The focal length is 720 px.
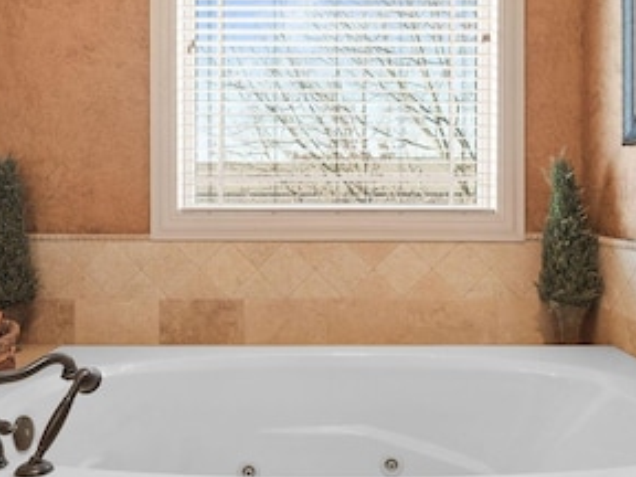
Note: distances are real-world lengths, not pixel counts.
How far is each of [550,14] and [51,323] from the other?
6.50 feet

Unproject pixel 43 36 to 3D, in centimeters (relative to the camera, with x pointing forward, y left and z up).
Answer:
(241, 93, 69)

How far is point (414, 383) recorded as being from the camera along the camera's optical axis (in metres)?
2.11

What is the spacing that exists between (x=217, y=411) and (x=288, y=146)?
2.94 ft

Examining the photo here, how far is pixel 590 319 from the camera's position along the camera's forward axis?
2361mm

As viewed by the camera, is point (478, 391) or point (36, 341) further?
point (36, 341)

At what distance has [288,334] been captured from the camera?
2442 millimetres

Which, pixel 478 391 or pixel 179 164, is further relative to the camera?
pixel 179 164

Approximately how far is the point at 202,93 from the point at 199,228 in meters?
0.46

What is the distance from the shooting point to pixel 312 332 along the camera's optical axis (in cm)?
244

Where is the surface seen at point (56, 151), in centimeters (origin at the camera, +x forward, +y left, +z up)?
(245, 89, 30)

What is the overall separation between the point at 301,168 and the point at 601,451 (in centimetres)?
125

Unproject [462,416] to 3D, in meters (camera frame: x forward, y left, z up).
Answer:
(2.07, -0.41, -0.49)

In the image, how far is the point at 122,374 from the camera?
80.6 inches

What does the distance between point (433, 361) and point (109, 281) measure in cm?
111

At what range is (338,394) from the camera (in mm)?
2138

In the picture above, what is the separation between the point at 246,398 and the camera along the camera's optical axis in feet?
6.92

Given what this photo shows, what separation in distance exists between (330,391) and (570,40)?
1.41 meters

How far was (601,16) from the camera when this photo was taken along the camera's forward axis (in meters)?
2.24

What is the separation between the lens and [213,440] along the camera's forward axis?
6.75ft
